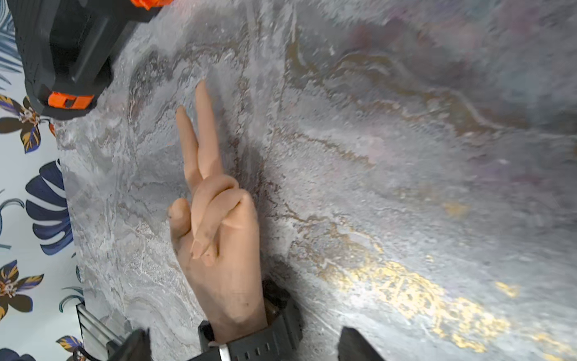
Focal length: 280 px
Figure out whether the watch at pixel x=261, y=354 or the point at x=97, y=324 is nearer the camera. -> the watch at pixel x=261, y=354
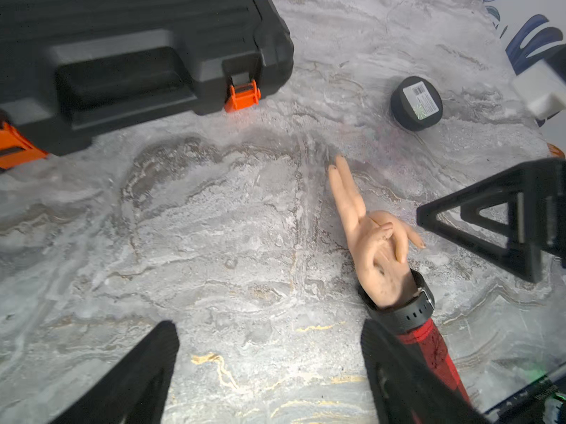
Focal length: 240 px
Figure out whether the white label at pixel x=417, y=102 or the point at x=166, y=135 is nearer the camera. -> the point at x=166, y=135
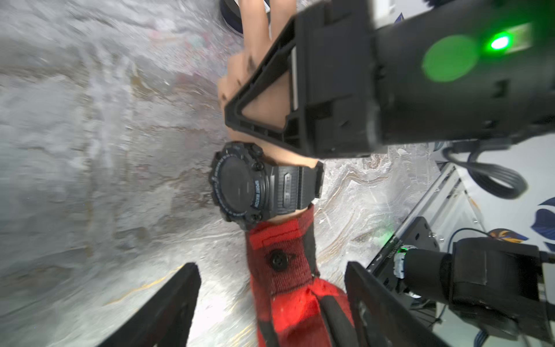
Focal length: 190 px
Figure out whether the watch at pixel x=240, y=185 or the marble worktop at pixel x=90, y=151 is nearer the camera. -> the watch
